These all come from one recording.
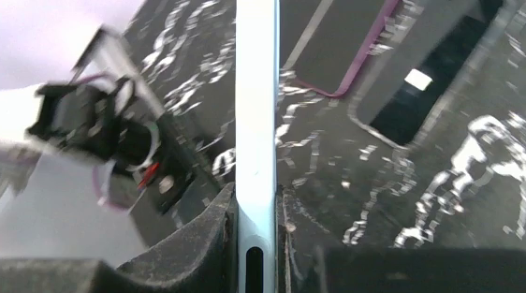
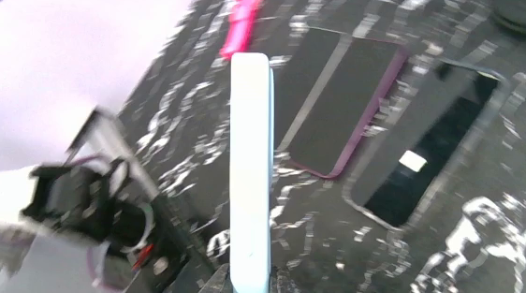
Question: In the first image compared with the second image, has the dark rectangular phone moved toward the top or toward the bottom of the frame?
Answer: toward the top

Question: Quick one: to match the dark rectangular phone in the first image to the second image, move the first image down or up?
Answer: down

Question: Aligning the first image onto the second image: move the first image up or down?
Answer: down

